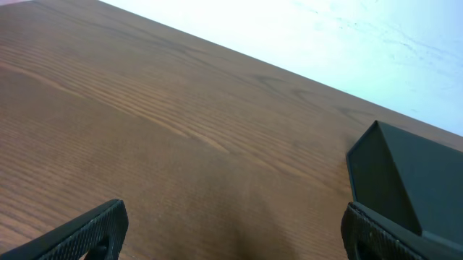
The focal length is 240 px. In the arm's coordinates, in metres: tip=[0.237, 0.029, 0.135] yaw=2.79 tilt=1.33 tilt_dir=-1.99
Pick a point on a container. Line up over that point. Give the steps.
Container: at (412, 180)
Going straight down, the gripper lands: below the image
Gap right in the image ≈ 0.228 m
Gap up in the image ≈ 0.111 m
Image right, in the arm's axes = (cos(yaw), sin(yaw)) = (cos(2.79), sin(2.79)) = (-0.939, 0.344)
Image up, in the arm's axes = (-sin(yaw), cos(yaw)) = (-0.344, -0.939)
Move = gap right × image right + gap up × image up = 0.228 × (-0.939, 0.344) + 0.111 × (-0.344, -0.939) = (-0.252, -0.026) m
New position = tip + move = (0.237, 0.029) + (-0.252, -0.026) = (-0.015, 0.003) m
Distance to move = √((-0.252)² + (-0.026)²) = 0.253 m
Lined up before the move (within 0.02 m)? 0.253 ≥ 0.02, so no
